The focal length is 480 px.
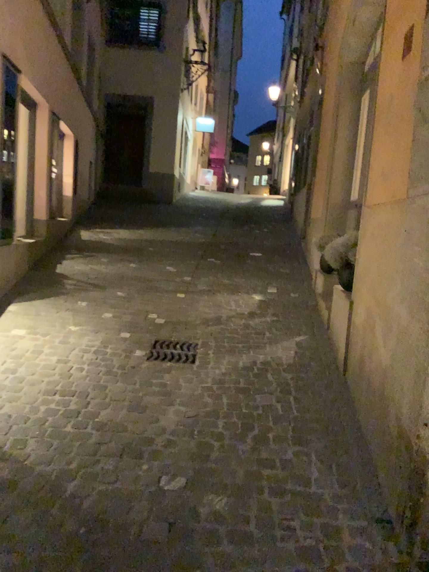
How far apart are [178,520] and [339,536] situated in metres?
0.65

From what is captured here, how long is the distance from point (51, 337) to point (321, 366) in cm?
207

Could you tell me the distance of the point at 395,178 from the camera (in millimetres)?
2561

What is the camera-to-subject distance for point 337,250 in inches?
154

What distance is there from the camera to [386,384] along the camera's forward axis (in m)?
2.24

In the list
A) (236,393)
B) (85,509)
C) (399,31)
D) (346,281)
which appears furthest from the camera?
(346,281)

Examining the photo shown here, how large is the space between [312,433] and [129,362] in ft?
4.64

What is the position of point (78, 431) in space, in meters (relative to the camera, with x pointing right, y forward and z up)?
(-0.71, 2.48, -0.79)

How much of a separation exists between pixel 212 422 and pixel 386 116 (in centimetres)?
194

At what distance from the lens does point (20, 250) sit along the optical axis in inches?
194

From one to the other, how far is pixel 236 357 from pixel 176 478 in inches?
59.4

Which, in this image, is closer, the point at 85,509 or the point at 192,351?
the point at 85,509

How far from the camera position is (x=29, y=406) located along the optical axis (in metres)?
2.69

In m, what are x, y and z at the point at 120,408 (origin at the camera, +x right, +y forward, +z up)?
(-0.54, 2.75, -0.75)

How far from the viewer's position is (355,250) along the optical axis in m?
3.31

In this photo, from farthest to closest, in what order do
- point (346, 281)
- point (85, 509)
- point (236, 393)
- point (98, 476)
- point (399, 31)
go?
point (346, 281) → point (236, 393) → point (399, 31) → point (98, 476) → point (85, 509)

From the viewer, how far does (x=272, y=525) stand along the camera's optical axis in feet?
6.35

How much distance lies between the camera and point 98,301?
4.64 m

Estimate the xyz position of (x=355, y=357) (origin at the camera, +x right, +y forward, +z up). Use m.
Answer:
(0.93, 3.12, -0.51)

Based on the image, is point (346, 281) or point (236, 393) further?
point (346, 281)

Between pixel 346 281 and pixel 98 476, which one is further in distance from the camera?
pixel 346 281

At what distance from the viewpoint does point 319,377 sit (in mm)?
3295

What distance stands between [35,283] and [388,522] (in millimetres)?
4042
